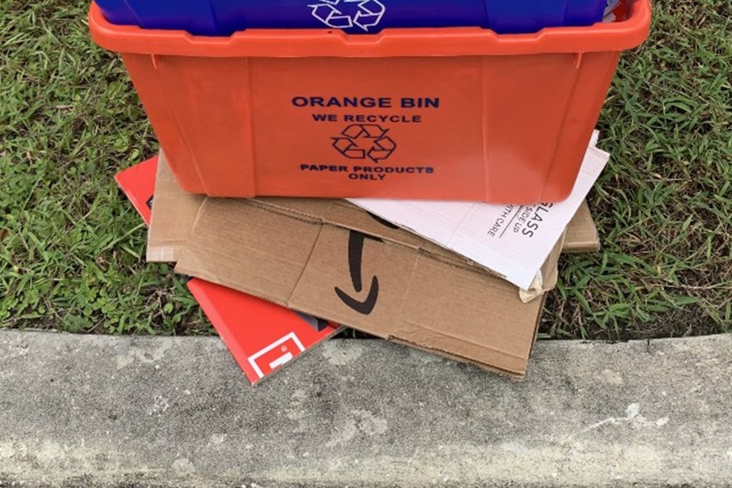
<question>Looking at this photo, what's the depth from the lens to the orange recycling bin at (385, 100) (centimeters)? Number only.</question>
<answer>119.2</answer>
